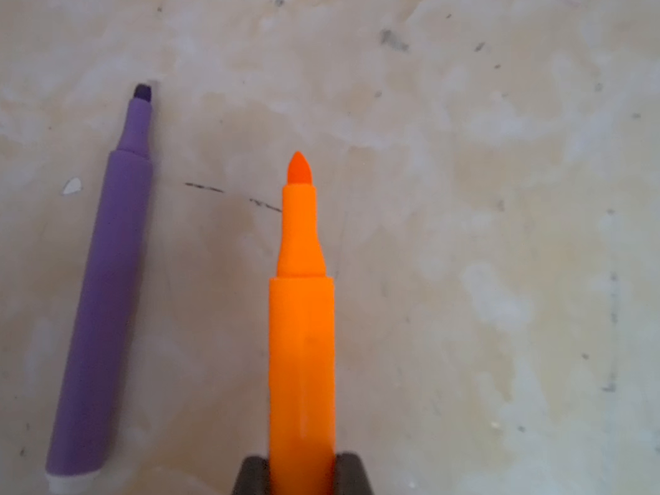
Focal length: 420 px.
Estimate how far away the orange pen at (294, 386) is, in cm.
8.4
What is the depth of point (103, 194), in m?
0.14
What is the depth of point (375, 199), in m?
0.14
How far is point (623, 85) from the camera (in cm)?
14.9
